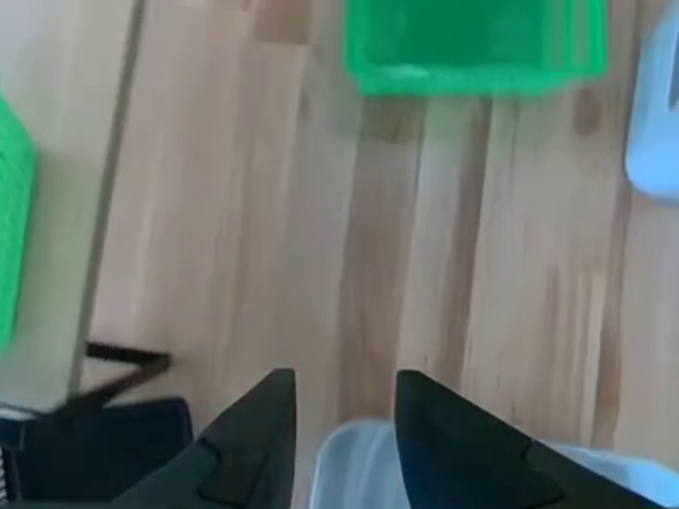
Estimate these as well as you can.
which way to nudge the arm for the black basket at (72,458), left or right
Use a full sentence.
To reach the black basket at (72,458), the hand has to go left.
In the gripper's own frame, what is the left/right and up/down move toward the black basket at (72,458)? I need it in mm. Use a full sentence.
The in-plane displacement from the gripper axis to the black basket at (72,458) amounts to 169 millimeters to the left and 172 millimeters down.
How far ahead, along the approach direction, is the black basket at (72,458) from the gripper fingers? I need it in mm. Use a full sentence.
Along the tool axis, the black basket at (72,458) sits beyond the tool tip by 216 millimeters.
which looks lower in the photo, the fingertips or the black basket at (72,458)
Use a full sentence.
In the photo, the black basket at (72,458) appears lower than the fingertips.
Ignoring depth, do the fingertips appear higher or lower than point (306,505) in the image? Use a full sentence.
The fingertips are higher in the image.
